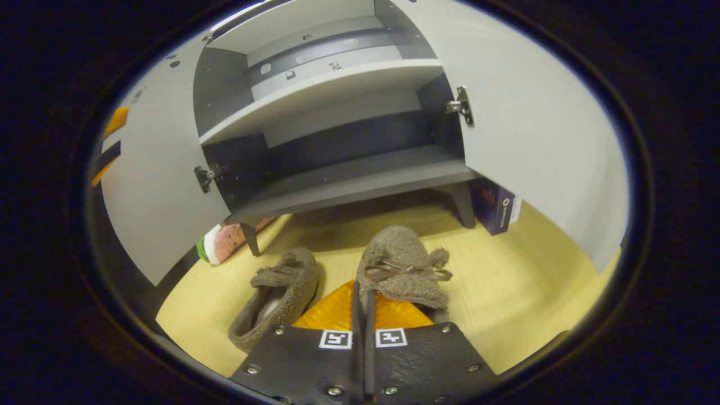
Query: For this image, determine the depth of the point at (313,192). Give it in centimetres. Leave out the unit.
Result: 28.4
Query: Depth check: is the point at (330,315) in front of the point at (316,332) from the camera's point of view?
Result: no
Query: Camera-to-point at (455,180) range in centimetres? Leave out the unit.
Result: 21.9
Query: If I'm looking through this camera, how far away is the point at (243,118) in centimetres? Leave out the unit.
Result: 21.7
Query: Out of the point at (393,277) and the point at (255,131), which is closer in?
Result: point at (393,277)
